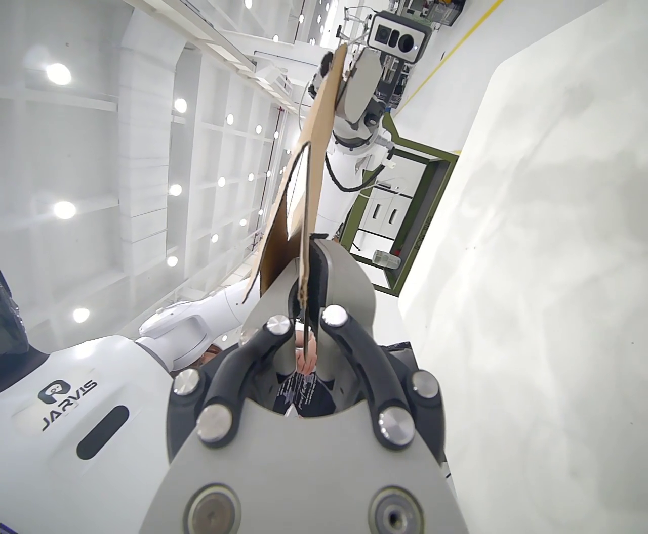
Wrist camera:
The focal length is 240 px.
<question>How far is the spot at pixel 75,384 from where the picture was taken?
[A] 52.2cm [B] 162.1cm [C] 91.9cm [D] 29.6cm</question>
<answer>[D]</answer>
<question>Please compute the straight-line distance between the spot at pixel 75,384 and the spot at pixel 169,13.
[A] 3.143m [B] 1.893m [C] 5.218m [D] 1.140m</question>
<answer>[C]</answer>
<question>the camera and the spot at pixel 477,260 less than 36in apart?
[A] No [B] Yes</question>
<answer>[B]</answer>
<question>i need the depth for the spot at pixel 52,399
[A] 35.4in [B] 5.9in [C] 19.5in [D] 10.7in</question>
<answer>[D]</answer>
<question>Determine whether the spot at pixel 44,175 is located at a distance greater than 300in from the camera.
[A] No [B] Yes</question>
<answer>[A]</answer>
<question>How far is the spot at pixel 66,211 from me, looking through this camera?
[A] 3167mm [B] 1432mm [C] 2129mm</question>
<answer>[A]</answer>
